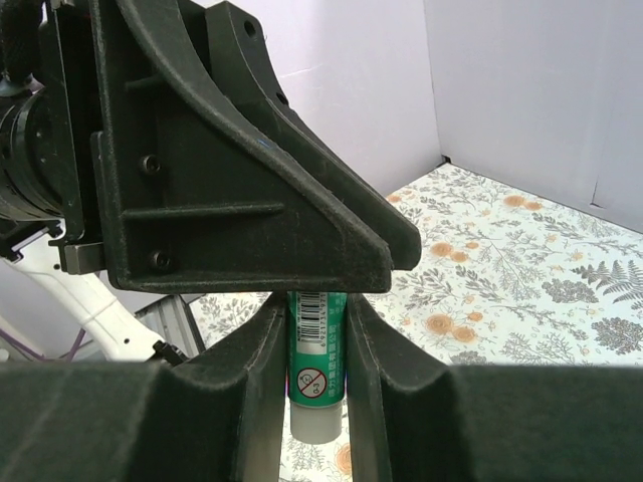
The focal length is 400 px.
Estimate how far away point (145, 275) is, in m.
0.124
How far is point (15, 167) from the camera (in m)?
0.155
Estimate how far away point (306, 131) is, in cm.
14.5
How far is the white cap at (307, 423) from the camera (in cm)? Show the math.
Physical size: about 1.6 cm
Opposite edges: (290, 423), (341, 423)
Size in pixels = 341 - 290 = 51 px
Depth = focal length * physical size / size in pixels = 400 * 1.6 / 51 = 12.5 cm
